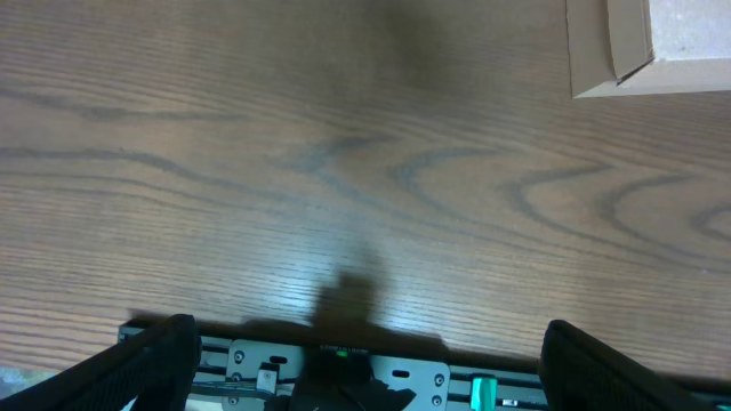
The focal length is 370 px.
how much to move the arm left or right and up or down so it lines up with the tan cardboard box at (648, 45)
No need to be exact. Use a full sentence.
Aligning the claw with the tan cardboard box at (648, 45) in the gripper frame takes 20 centimeters to the right and 6 centimeters up.
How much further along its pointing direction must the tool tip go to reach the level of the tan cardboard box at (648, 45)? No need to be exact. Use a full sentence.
To be level with the tan cardboard box at (648, 45), the gripper must still advance 22 centimeters.
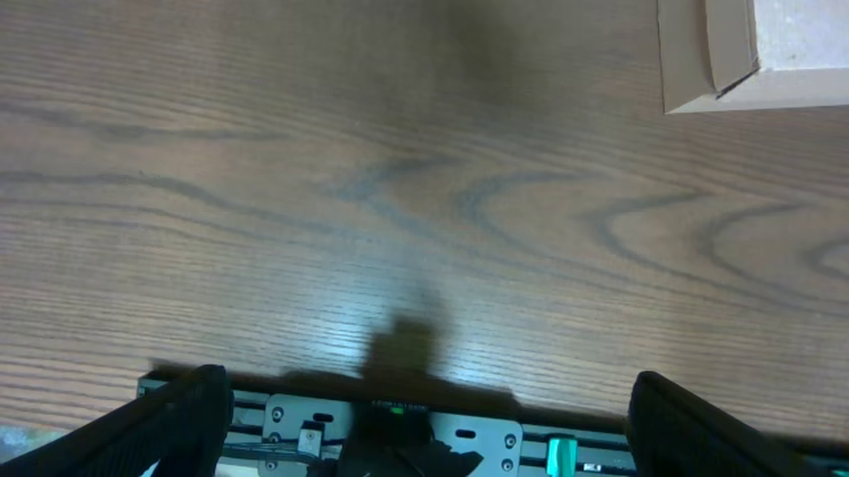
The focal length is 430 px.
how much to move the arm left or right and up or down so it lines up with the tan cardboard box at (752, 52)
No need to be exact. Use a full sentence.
Aligning the claw with the tan cardboard box at (752, 52) in the gripper frame takes 20 centimeters to the right and 6 centimeters up.
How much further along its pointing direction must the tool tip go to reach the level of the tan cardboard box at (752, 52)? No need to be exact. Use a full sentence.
To be level with the tan cardboard box at (752, 52), the gripper must still advance 22 centimeters.
